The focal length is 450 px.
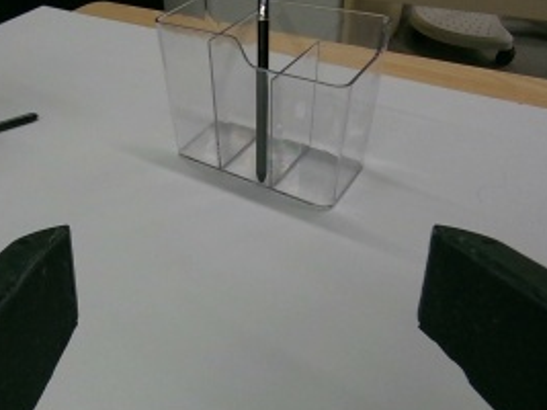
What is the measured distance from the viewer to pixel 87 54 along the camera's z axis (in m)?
0.48

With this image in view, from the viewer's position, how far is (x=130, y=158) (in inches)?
13.02

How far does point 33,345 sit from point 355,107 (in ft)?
0.70

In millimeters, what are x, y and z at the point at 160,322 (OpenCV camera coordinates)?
(-59, 61, 223)

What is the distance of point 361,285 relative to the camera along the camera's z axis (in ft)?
0.81

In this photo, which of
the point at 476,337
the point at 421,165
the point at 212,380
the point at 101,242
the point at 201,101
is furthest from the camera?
the point at 421,165

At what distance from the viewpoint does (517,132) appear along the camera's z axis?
358 millimetres

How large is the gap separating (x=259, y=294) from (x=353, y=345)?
54 mm

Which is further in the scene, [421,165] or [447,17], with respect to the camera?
[447,17]

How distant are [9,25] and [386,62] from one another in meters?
0.48

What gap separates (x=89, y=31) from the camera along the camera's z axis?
1.729ft

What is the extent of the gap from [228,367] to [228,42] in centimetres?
17.3

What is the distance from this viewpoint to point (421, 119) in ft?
1.21

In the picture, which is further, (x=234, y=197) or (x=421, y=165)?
(x=421, y=165)

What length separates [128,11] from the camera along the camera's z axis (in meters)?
0.64

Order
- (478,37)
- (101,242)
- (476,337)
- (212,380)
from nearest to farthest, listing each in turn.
(476,337) < (212,380) < (101,242) < (478,37)

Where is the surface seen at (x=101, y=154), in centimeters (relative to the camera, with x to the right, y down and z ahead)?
(-13.5, -4.0, 33.5)

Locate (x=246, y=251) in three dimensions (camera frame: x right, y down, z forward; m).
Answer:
(-0.016, 0.027, 0.262)

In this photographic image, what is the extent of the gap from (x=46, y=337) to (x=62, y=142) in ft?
1.02

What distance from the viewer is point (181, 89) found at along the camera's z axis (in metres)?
0.29

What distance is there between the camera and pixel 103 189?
0.30 m

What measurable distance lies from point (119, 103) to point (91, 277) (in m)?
0.21

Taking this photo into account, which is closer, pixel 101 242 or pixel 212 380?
pixel 212 380
